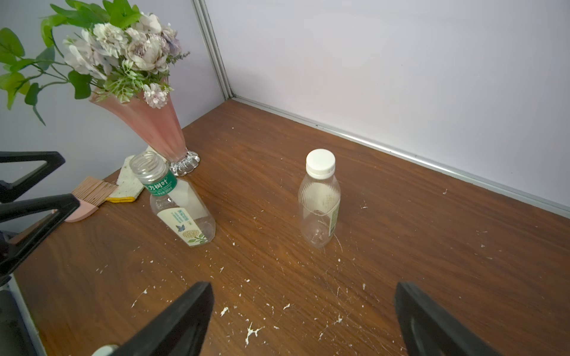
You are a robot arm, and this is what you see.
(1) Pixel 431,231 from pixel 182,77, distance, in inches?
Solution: 32.7 inches.
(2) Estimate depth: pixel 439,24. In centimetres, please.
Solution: 36.4 centimetres.
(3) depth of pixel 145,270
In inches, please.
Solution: 15.5 inches.
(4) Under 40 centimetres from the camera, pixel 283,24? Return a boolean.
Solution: False
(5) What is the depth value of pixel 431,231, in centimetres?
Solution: 42.4 centimetres.
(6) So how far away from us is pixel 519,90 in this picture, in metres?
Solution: 0.356 metres.
